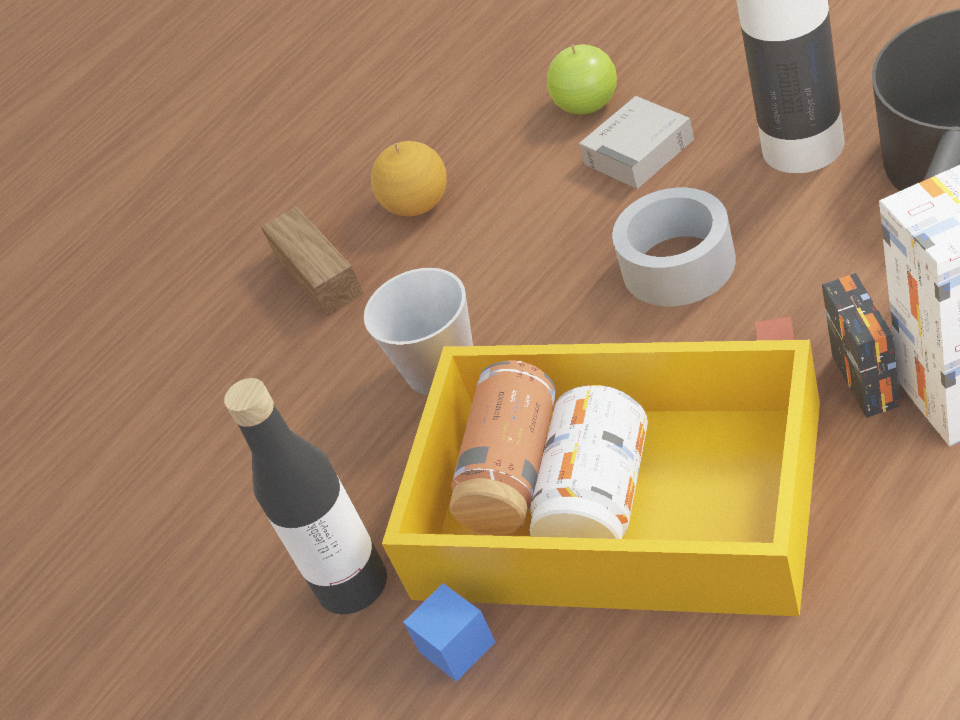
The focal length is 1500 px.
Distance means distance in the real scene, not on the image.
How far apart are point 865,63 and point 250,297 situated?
0.646 metres

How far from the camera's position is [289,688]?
1150 millimetres

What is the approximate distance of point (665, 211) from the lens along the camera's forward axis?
135.4 cm

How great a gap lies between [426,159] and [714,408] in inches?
16.23

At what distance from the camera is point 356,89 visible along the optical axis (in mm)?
1678

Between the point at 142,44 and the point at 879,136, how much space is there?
94.1 centimetres

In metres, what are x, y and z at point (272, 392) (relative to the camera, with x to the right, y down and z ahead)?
(-0.190, 0.030, 1.379)

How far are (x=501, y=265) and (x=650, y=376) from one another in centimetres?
26.0

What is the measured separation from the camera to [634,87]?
154.6cm

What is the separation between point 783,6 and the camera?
1261mm

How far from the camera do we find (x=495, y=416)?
115.5 cm

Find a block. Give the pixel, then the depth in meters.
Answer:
[312, 260], 1.430 meters

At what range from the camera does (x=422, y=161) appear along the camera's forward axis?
1.454 meters

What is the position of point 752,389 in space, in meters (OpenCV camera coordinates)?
(0.216, 0.023, 1.191)

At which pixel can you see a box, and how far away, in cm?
(636, 141), 144.0 cm

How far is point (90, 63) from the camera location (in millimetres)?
1873

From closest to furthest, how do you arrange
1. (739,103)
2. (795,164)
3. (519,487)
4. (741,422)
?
(519,487)
(741,422)
(795,164)
(739,103)

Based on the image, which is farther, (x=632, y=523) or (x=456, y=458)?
(x=456, y=458)

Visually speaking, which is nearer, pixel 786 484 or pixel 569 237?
pixel 786 484
